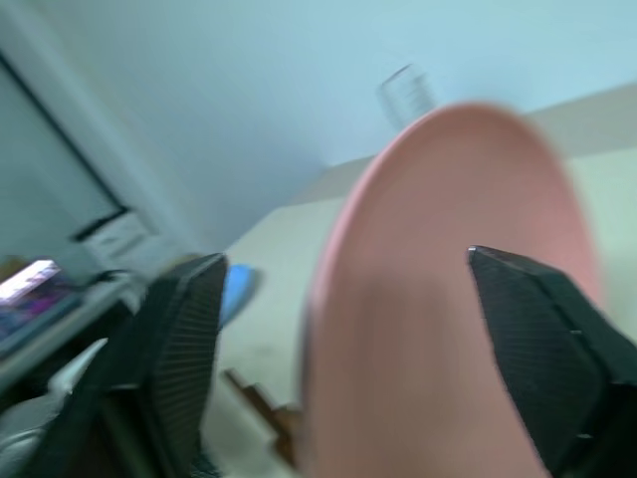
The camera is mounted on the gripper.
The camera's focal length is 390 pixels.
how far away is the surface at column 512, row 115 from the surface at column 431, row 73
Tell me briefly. It comes to 24.6 inches.
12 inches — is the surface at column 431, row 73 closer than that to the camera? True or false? false
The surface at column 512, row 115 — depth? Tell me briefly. Maybe 6.4 inches.
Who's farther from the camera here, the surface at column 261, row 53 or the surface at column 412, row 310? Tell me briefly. The farther one is the surface at column 261, row 53.
